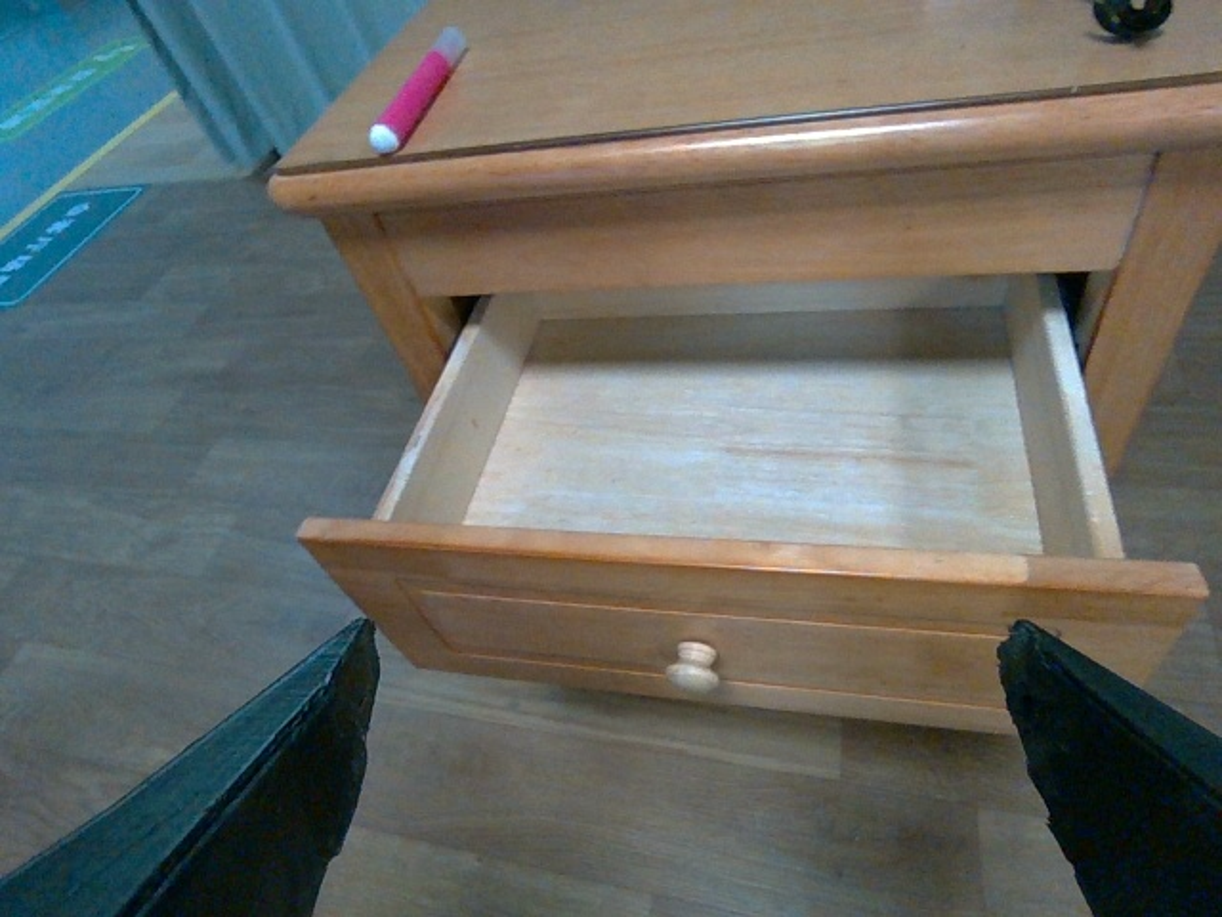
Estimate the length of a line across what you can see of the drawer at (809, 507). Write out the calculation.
Physical size: about 35.9 cm
Edge pixels: (306, 521), (1109, 500)
Apparent size = sqrt((1109 - 306)^2 + (521 - 500)^2) = 803 px
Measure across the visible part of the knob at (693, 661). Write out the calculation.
Physical size: about 2.3 cm
Edge pixels: (693, 642), (693, 692)
Apparent size = 692 - 642 = 50 px
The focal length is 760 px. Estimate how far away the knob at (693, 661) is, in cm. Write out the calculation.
Depth = focal length * physical size / apparent size = 760 * 2.3 / 50 = 35.0 cm
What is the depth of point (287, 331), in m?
1.21
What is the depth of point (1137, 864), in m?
0.08
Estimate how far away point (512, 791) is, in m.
0.67
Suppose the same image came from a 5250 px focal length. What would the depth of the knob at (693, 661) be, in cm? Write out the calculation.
Depth = focal length * physical size / apparent size = 5250 * 2.3 / 50 = 241.5 cm
